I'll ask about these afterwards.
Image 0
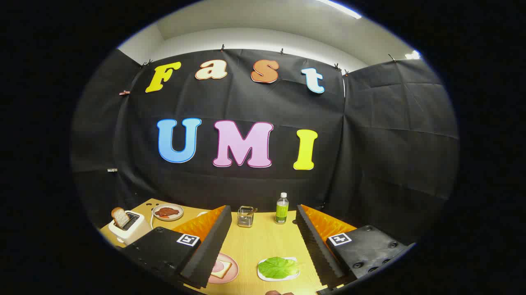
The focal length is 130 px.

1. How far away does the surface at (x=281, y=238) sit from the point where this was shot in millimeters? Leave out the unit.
504
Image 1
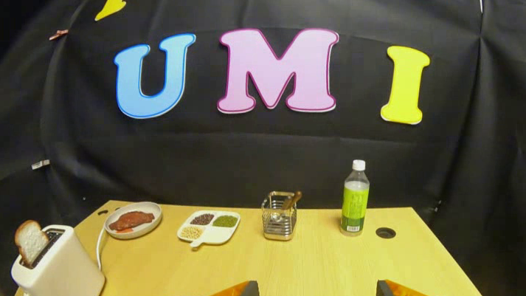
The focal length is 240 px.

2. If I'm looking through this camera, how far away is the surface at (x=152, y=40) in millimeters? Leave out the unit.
734
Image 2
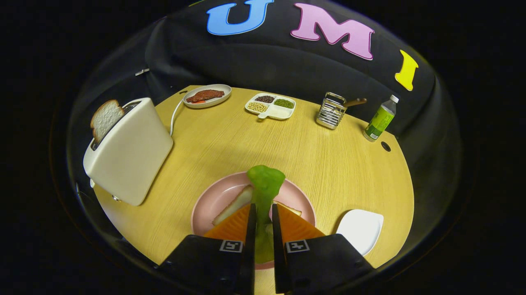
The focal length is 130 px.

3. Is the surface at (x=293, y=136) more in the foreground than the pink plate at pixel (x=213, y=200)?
No.
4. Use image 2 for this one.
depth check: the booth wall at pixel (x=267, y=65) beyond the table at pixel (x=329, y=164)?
Yes.
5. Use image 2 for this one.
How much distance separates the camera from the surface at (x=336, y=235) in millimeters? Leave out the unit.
65
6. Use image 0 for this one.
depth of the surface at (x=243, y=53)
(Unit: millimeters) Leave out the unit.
783
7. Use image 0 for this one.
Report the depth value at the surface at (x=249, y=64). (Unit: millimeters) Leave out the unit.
802
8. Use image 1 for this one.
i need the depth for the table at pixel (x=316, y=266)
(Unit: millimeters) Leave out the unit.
440
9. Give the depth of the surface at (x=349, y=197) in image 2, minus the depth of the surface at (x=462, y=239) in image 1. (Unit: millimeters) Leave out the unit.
-416
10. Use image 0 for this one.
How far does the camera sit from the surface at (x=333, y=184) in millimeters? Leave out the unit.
969
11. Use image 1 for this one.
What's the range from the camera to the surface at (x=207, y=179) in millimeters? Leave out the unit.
810
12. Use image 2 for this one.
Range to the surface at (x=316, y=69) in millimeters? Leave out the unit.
432
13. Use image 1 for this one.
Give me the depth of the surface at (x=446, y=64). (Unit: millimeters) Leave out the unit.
653
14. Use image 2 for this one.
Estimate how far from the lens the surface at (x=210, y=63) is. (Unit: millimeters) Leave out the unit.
492
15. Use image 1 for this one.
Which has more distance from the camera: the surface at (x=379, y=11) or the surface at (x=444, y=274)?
surface at (x=379, y=11)
